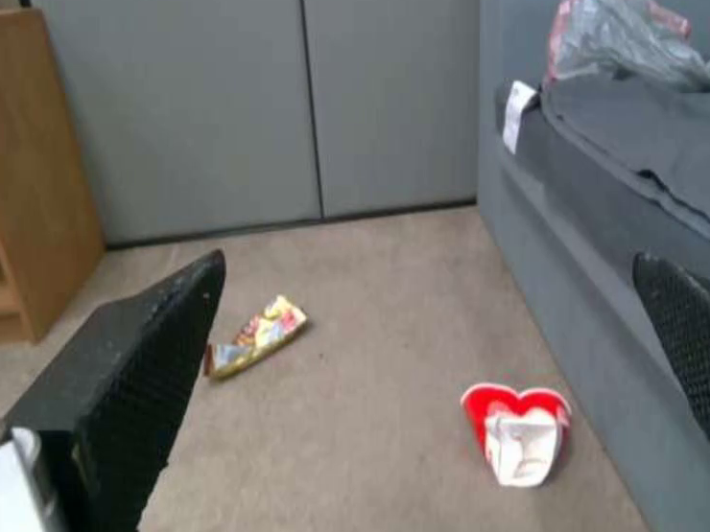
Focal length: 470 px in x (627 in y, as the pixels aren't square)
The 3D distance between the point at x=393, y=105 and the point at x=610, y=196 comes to 75.5 centimeters.
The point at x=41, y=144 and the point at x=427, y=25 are 89.4 centimeters apart.
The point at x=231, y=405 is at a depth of 81.6 centimeters.
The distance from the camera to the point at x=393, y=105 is 122.4 centimeters.
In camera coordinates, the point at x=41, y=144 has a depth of 102.9 centimeters.
